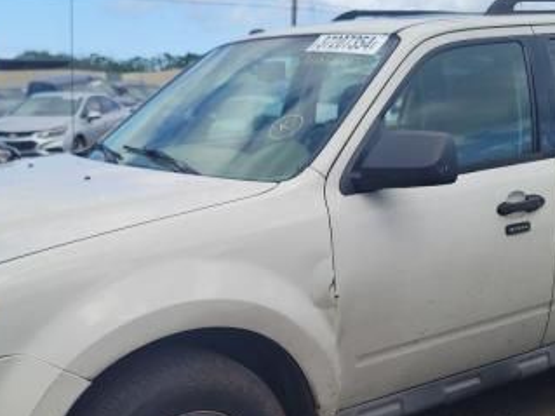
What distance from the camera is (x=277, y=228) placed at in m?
2.77

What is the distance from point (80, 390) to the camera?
7.67 ft

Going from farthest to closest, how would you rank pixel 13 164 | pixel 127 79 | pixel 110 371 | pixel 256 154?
1. pixel 127 79
2. pixel 13 164
3. pixel 256 154
4. pixel 110 371

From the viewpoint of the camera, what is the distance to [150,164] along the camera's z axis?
336cm

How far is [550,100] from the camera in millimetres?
3669

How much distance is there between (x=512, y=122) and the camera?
3.54m

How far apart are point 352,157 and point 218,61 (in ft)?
3.96

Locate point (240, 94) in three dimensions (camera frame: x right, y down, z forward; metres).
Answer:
(-0.15, -0.44, 3.55)

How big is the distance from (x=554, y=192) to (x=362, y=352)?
109 centimetres

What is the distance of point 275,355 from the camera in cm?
283

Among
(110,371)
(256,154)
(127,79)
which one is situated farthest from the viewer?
(127,79)

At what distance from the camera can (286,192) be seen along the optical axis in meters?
2.87

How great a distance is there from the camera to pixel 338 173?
2.97 m

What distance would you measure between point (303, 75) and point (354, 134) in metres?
0.47

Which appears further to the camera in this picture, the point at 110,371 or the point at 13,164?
the point at 13,164

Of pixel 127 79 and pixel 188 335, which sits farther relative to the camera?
pixel 127 79

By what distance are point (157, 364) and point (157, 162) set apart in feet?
3.41

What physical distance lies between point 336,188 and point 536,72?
1219 mm

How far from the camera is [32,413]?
2.28 m

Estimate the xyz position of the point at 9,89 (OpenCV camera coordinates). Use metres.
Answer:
(-10.40, -4.57, 34.65)

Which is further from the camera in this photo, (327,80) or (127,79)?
(127,79)

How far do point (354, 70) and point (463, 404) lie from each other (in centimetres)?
188

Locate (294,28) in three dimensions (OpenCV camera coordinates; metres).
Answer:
(0.07, -0.76, 3.83)
